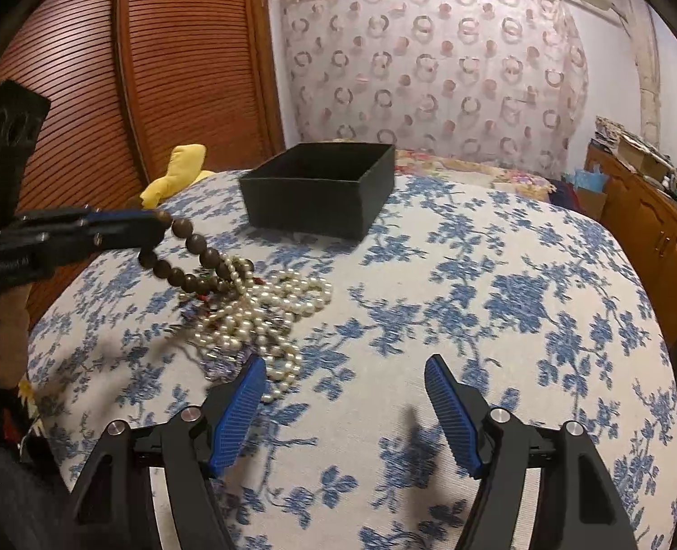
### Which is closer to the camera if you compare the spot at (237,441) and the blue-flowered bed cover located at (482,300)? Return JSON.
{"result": "spot at (237,441)"}

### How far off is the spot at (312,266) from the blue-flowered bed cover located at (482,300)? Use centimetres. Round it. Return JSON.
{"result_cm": 13}

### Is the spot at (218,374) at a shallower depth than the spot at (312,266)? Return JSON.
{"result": true}

